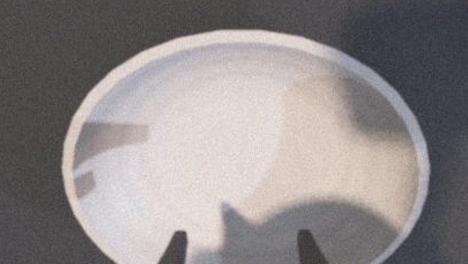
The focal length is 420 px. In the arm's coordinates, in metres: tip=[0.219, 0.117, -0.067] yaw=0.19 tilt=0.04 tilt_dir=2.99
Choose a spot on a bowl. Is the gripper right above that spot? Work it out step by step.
Bowl: at (245, 163)
Going straight down, the gripper lands at: (245, 177)
Offset right in the image ≈ 0.000 m
Offset up in the image ≈ 0.007 m
Image right, in the arm's axes = (cos(yaw), sin(yaw)) = (cos(0.19), sin(0.19)) = (0.982, 0.189)
Image up, in the arm's axes = (-sin(yaw), cos(yaw)) = (-0.189, 0.982)
Move = offset right × image right + offset up × image up = 0.000 × (0.982, 0.189) + 0.007 × (-0.189, 0.982) = (-0.001, 0.007) m
Goal = tip + move = (0.219, 0.117) + (-0.001, 0.007) = (0.218, 0.124) m
Length of the move = √((-0.001)² + 0.007²) = 0.007 m
Lined up (within 0.02 m)? 0.007 < 0.02, so yes
